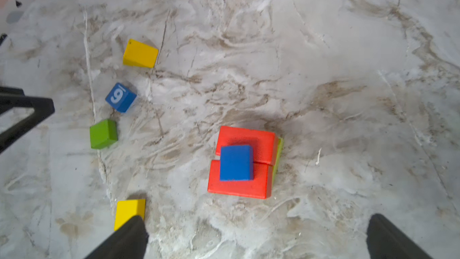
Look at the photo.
[request] Coming at the yellow cube at <128, 207> from the side opposite the gripper: is that from the right or left in the image?
[reply] left
[request] Taking image rows numbered from the top, is the row of the yellow block at <139, 55> minus the row of the yellow cube at <128, 207> positive or negative?
[reply] negative
[request] Which side, left or right, should the arm veer to avoid clipping the green brick at <103, 136>?
[reply] right
[request] Picture a shutter sliding up over the image from the bottom. Which gets covered first: the yellow cube at <128, 207> or the yellow block at <139, 55>?
[reply] the yellow cube
